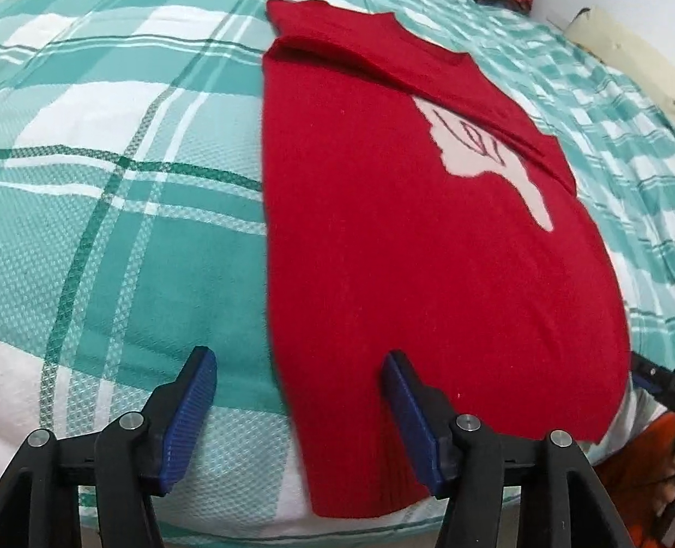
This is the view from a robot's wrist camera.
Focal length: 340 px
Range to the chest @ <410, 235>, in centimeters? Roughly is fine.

~16 centimeters.

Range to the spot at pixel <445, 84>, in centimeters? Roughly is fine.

~30 centimeters.

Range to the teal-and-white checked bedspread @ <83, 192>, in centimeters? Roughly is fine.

~11 centimeters.

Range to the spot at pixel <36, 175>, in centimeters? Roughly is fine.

~10 centimeters.

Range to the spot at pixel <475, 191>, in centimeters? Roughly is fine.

~20 centimeters.

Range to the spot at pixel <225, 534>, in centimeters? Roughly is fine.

~11 centimeters.

